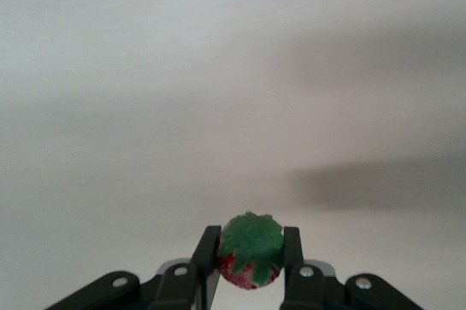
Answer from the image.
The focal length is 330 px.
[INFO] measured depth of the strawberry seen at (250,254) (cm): 13.0
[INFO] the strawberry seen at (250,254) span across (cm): 2.6
